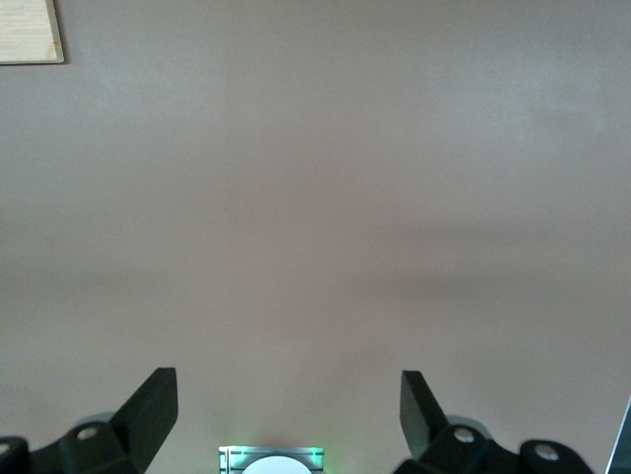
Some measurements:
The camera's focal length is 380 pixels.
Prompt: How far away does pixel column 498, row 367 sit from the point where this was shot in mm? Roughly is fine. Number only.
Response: 690

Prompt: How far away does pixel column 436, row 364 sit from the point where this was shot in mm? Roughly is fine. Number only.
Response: 682

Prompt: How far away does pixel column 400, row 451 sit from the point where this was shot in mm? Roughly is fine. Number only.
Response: 733

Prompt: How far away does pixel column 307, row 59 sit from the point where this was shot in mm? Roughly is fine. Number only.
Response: 537

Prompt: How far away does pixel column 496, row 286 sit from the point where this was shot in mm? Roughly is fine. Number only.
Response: 645

